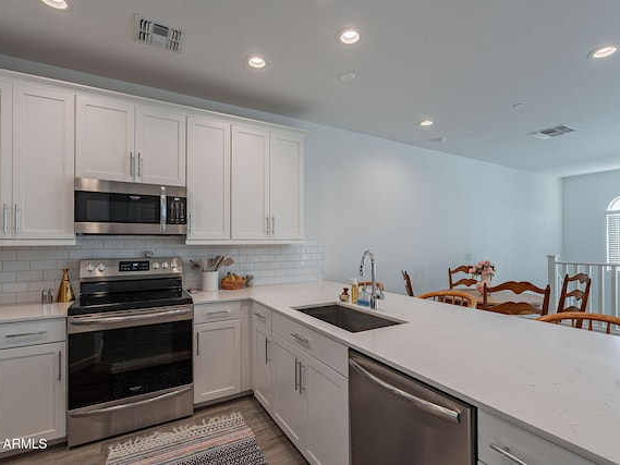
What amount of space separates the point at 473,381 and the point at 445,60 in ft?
7.45

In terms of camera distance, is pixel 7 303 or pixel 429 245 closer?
pixel 7 303

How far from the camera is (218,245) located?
2.95 metres

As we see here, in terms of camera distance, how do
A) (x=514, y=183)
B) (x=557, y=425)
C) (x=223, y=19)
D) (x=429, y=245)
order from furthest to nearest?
(x=514, y=183) → (x=429, y=245) → (x=223, y=19) → (x=557, y=425)

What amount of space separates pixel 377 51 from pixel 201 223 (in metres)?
1.93

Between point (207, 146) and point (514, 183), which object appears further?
point (514, 183)

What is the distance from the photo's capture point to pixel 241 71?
2591 mm

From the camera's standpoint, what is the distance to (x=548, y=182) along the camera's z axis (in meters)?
6.62

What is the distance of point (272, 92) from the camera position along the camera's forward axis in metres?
2.96

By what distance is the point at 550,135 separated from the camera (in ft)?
13.5

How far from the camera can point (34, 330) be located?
2.09m

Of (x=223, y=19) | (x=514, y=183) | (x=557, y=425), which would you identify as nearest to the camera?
(x=557, y=425)

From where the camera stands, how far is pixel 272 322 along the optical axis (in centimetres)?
235

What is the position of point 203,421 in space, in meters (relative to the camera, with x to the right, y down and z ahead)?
(-0.80, 1.43, 2.46)

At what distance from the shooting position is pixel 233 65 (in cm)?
251

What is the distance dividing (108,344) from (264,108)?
8.19 feet

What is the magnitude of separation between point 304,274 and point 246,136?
5.24 feet

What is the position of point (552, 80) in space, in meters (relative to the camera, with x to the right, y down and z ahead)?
(2.04, -1.28, 2.68)

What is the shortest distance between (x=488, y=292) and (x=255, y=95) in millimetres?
3066

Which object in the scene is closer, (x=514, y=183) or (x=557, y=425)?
(x=557, y=425)

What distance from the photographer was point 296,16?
194cm

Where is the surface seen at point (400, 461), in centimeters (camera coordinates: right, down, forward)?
(35, 89, 126)

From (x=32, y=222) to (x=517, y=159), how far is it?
20.6ft
